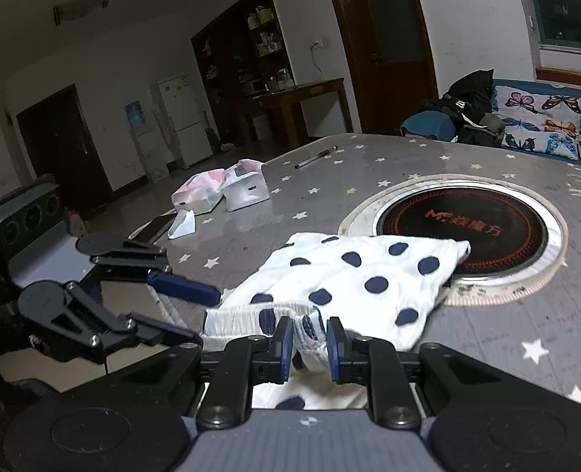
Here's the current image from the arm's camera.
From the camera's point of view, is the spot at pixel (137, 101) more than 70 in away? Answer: Yes
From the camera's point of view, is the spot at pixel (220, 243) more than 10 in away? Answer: Yes
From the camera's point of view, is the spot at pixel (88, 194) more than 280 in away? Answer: No
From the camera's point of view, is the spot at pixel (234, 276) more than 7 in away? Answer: Yes
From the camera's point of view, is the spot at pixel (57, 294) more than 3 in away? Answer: Yes
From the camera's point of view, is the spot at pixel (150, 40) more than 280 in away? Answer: No
